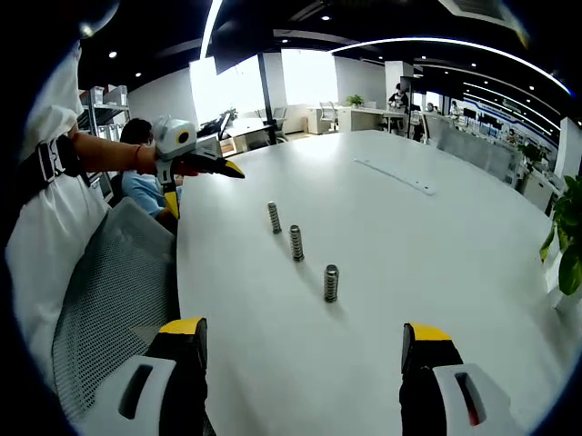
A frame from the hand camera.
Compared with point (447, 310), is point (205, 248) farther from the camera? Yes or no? yes
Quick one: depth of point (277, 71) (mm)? 3247 mm
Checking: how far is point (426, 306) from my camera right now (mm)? 196 mm
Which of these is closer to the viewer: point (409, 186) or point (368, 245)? point (368, 245)
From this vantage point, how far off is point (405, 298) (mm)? 212 mm
